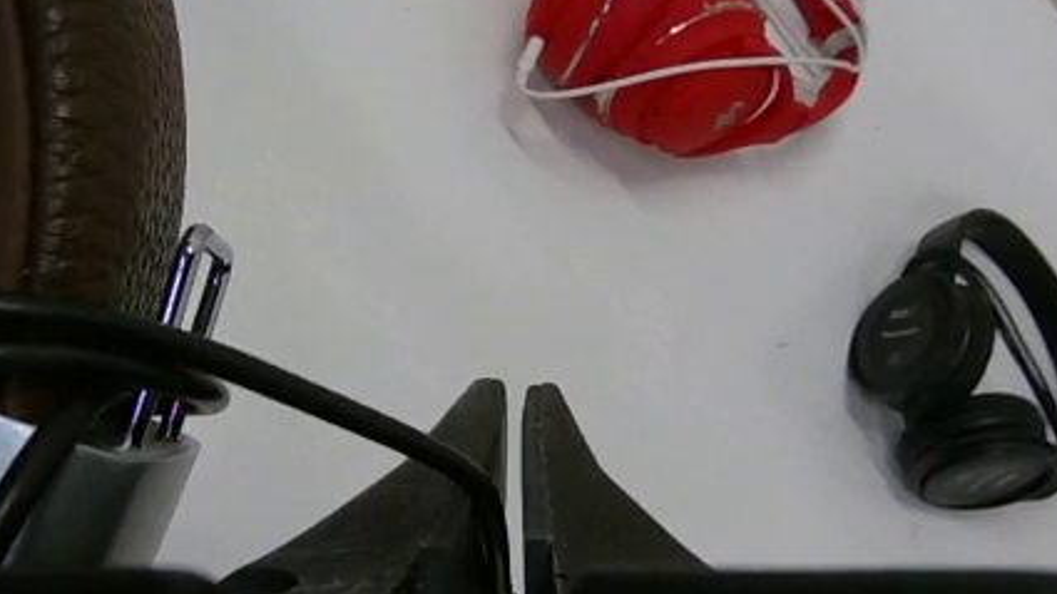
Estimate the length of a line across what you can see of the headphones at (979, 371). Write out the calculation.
Actual size ≈ 13.4 cm
Opposite edges: (917, 248), (1042, 497)
Apparent size = √((1042 − 917)² + (497 − 248)²) = 279 px
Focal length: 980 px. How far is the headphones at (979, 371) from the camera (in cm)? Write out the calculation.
Depth = focal length × actual size ÷ apparent size = 980 × 13.4 ÷ 279 = 47.1 cm
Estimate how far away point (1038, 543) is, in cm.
52.3
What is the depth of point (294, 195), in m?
0.39
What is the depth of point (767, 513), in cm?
45.1
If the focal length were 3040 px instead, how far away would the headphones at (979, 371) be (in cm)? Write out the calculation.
Depth = focal length × actual size ÷ apparent size = 3040 × 13.4 ÷ 279 = 146.0 cm
